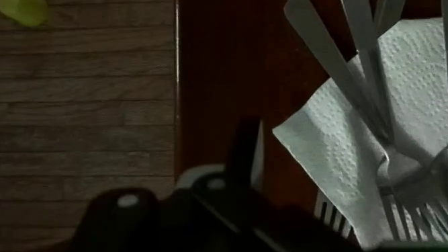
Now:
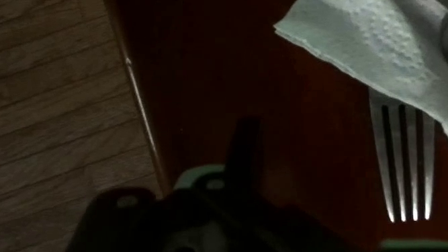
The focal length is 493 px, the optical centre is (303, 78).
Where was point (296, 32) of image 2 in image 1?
[286, 137]
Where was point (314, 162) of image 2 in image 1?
hidden
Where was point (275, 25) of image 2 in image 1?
[273, 129]
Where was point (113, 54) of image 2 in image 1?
[172, 13]
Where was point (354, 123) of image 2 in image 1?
[305, 203]
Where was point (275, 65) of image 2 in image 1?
[268, 148]
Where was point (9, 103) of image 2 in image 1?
[76, 27]
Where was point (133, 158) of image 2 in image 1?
[164, 108]
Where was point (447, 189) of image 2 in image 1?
out of view
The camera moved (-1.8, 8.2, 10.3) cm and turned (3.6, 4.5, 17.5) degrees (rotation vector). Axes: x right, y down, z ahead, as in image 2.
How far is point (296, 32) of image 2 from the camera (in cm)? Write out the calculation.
Same point in image 1: (286, 137)
Lens distortion: small
Corrected for the turn = (286, 137) rotated by (-3.6, -4.5, -17.5) degrees = (271, 177)
Parallax in y = 177 - 32 = 145 px
Pixels from centre = 177 - 78 = 99 px
Depth = (focal length * move down - pixels from centre * move ahead) / parallax = (493 * 8.2 - 99 * 10.3) / 145 = (4042.6 - 1019.7) / 145 = 3022.9 / 145 = 20.8 cm
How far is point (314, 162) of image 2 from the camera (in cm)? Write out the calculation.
Same point in image 1: hidden, so can't triangulate
Depth ≈ 21.5 cm
